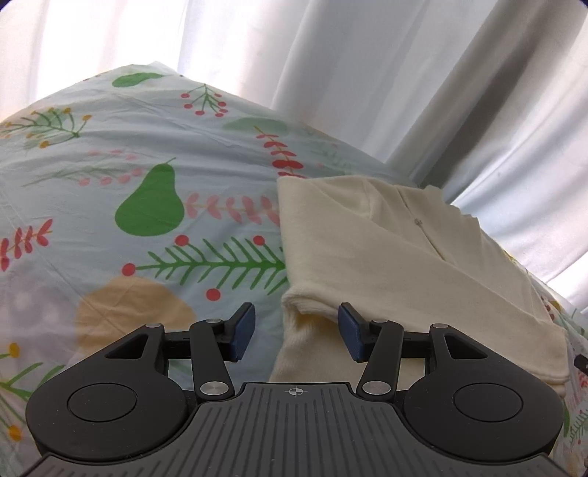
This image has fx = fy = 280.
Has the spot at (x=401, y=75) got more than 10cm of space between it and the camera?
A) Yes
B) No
A
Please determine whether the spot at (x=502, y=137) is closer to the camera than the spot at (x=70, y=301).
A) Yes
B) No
B
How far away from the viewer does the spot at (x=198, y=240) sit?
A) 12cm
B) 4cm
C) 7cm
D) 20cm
D
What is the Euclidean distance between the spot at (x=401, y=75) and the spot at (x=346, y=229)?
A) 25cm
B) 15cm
A
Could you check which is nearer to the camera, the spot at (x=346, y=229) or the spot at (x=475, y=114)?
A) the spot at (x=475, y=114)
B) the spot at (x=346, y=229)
B
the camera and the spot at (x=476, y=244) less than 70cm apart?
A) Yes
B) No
A
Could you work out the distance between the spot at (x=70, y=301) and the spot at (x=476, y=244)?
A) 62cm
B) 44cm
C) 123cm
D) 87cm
B
